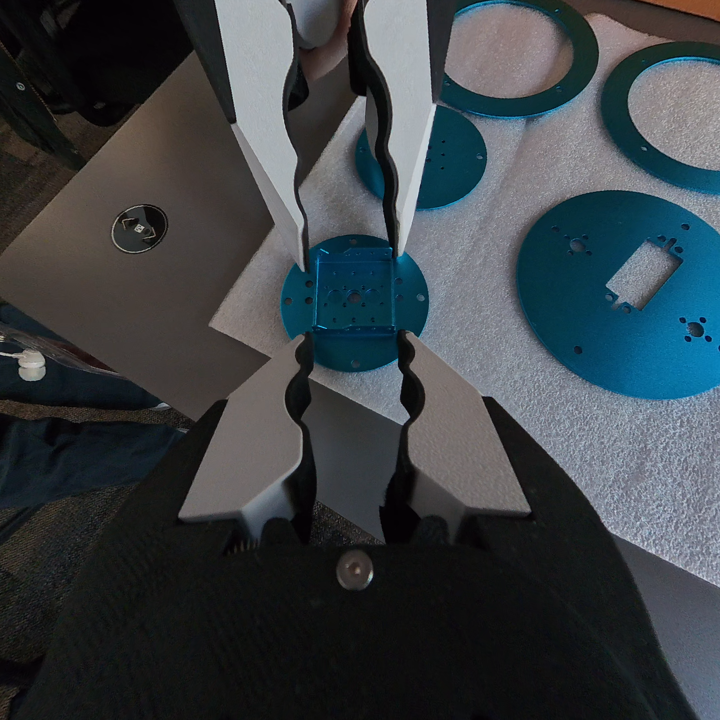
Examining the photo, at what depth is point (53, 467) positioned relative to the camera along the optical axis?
483 mm

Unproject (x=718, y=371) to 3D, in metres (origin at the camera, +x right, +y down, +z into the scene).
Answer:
(0.176, 0.006, 0.148)

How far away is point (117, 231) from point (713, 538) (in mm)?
346

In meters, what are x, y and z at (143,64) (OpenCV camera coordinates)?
(-0.419, -0.571, 0.584)

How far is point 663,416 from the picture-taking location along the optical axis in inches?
5.73

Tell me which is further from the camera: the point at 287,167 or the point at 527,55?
the point at 527,55

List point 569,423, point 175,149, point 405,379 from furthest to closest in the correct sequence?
point 175,149
point 569,423
point 405,379

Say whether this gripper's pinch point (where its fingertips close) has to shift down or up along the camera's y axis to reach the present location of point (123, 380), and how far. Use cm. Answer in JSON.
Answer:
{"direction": "down", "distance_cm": 5.7}

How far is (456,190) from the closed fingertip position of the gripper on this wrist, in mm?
107

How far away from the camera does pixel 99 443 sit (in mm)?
556

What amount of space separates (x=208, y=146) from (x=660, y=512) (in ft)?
1.05

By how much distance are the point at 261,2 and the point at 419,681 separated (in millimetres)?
180

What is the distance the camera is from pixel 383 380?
0.15 metres

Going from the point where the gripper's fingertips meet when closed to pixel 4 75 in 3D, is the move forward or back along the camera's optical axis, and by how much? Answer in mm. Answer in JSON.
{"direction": "forward", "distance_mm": 433}

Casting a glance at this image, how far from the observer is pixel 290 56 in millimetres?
111

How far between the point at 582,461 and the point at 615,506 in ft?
0.07

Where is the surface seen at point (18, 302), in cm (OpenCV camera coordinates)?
(-19.8, -3.4, 17.5)

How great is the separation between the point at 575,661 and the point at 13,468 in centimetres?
66.1

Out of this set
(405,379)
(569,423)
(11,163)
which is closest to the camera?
(405,379)

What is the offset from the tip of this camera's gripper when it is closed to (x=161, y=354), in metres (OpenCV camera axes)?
(-0.107, 0.010, 0.012)

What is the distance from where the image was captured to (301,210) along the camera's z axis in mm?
136

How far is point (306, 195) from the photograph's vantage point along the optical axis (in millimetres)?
183

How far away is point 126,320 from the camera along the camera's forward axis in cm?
17.1

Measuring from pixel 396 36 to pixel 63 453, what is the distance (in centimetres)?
69.5

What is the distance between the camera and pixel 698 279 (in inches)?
6.31

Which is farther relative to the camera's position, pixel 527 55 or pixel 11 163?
pixel 11 163

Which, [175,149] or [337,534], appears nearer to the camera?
[175,149]
